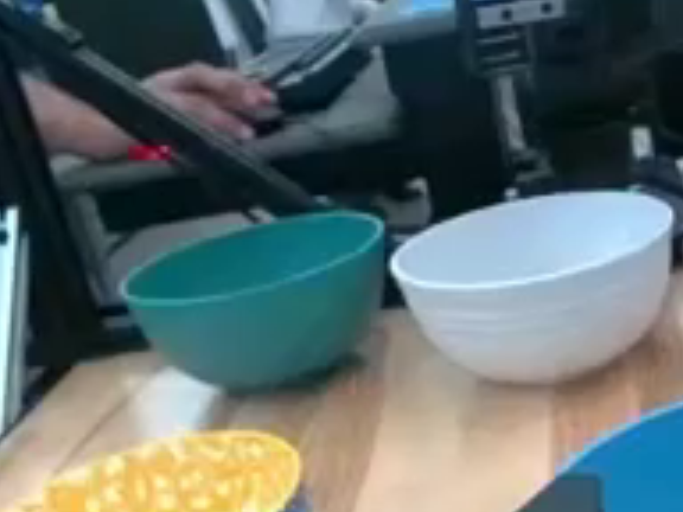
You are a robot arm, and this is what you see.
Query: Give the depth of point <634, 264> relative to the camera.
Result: Point <634, 264> sits about 532 mm away.
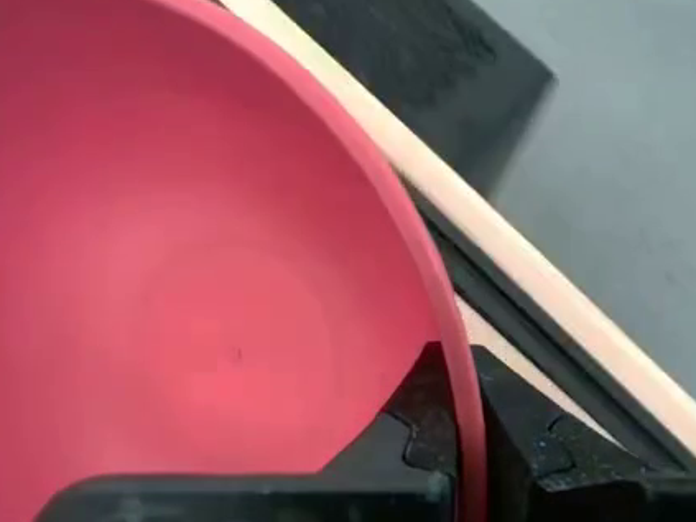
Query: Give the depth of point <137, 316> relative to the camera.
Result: Point <137, 316> sits about 153 mm away.
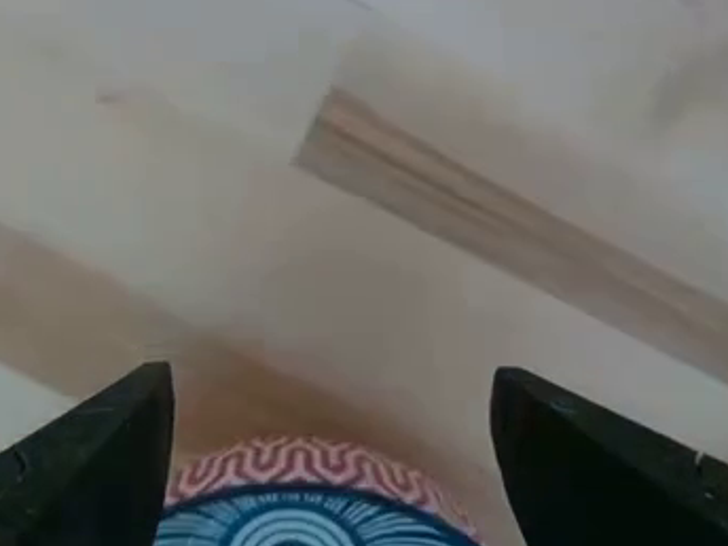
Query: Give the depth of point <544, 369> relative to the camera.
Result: Point <544, 369> sits about 199 mm away.
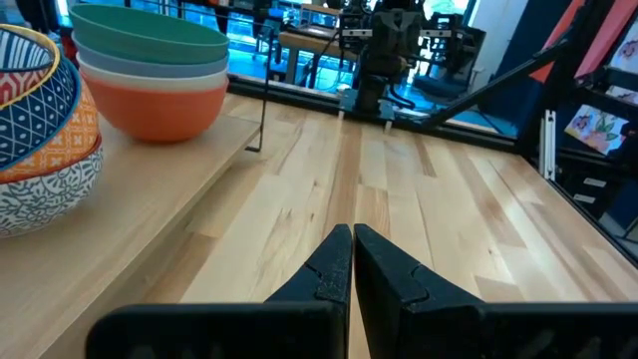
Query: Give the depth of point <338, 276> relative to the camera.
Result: Point <338, 276> sits about 68 mm away.
